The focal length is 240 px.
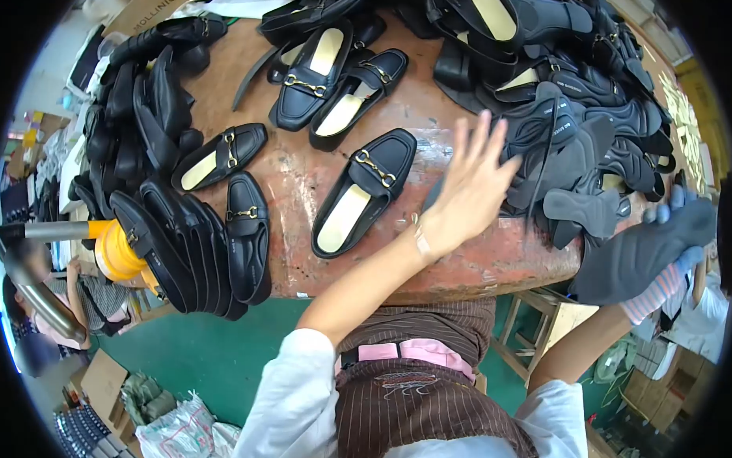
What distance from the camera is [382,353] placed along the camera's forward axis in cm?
38.8

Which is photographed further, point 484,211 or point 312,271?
point 312,271

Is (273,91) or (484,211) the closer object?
(484,211)

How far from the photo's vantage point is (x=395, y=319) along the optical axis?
0.44 m

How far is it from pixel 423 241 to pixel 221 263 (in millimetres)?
348

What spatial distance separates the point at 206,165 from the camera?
0.43 meters

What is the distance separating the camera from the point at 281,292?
426 millimetres

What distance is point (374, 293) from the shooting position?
27.7cm

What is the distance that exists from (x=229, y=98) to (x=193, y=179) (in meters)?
0.20

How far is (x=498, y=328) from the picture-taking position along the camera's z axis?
0.94m

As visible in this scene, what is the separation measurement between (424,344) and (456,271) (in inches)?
5.56

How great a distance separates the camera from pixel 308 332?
0.27 metres

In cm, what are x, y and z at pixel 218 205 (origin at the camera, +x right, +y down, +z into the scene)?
(-30.4, -4.9, 43.5)

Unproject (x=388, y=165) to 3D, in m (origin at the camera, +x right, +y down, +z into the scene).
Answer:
(0.034, -0.097, 0.364)

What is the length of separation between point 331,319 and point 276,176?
279 millimetres

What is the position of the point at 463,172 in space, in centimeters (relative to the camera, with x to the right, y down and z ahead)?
(11.2, -6.5, 25.9)

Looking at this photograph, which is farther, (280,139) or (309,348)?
(280,139)

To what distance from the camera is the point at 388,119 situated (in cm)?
39.7

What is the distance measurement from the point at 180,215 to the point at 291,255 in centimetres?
21.1

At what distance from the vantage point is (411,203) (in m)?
0.40

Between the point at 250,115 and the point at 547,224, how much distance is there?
2.060 ft
